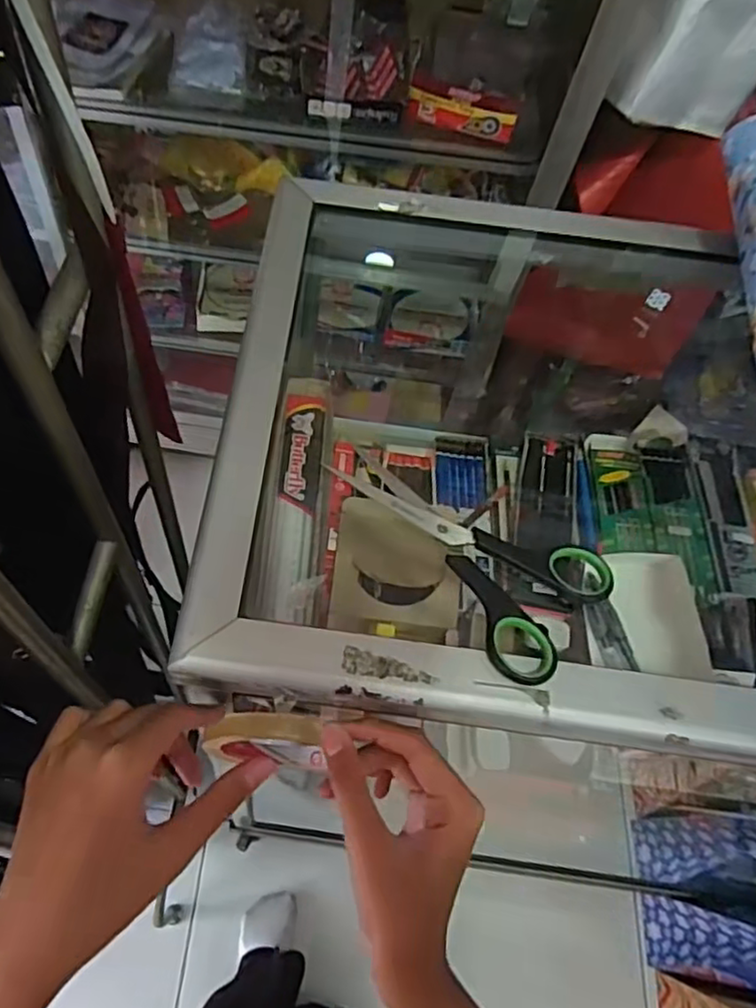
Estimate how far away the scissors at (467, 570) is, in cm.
35.4
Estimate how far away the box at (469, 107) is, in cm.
91.5
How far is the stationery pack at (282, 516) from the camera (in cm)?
61.1
